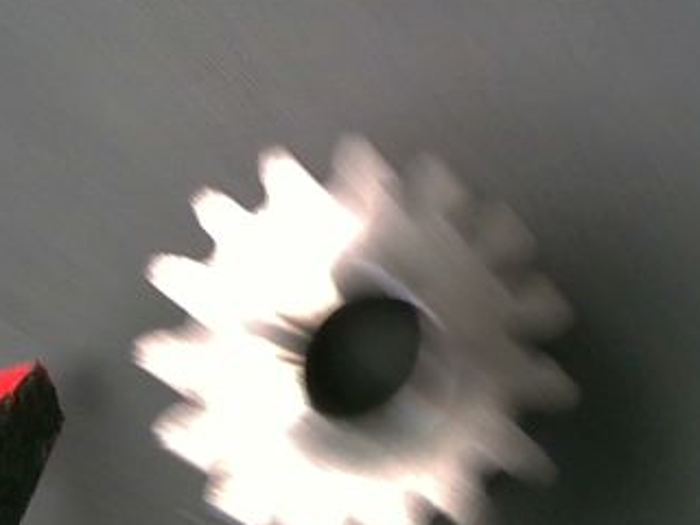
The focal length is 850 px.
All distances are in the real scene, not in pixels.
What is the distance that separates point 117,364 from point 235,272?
0.032m

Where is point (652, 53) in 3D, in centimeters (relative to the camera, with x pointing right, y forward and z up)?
(4.1, 11.1, 2.8)

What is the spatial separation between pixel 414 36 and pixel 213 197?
0.112 feet

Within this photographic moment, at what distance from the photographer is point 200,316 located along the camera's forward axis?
0.284ft

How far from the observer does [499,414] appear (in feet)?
0.281

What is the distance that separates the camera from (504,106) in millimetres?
111

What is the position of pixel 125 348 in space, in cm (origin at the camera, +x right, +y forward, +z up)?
(-2.8, 11.1, -1.1)

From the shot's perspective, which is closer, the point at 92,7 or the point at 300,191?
the point at 300,191

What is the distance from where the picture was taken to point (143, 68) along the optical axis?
0.113 meters

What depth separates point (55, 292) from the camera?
111mm

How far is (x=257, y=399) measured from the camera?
0.086 metres

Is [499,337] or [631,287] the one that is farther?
[631,287]

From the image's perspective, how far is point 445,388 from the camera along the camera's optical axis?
0.282ft

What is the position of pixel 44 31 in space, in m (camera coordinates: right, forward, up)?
(-0.041, 0.113, 0.031)

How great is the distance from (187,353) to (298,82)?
0.140 feet

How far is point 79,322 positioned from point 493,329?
55 mm

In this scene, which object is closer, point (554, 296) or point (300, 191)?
point (300, 191)

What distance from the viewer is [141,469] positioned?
11.0 centimetres

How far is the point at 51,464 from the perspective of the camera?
110mm
